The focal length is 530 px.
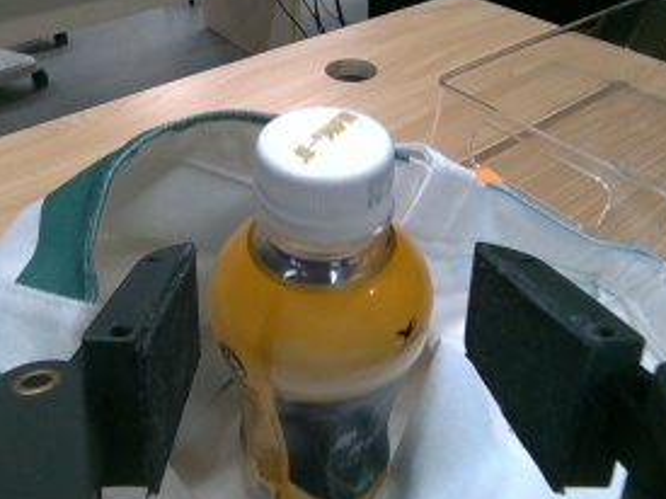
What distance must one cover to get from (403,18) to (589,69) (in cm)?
21.8

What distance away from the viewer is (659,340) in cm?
23.6

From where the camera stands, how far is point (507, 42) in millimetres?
564

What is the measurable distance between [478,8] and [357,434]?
0.606 metres

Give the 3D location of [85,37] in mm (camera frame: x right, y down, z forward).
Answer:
(-980, -843, 1982)

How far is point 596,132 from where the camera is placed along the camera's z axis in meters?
0.434

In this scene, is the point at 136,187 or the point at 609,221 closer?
the point at 136,187

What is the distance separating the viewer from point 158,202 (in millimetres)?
178

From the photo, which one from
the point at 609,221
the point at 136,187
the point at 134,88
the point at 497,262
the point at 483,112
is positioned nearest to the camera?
the point at 497,262

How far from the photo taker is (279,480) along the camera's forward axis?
0.555ft

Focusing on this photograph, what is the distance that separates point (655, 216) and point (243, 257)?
217mm

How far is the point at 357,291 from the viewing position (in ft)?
0.393

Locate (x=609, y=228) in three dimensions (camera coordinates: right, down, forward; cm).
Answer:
(13.7, -1.0, 27.8)

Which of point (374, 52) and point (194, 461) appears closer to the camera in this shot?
point (194, 461)

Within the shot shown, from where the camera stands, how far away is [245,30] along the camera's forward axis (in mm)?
1871

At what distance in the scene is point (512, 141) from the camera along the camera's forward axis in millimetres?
311

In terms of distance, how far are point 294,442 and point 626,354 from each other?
0.099m

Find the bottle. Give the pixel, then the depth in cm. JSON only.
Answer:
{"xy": [316, 313], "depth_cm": 11.9}
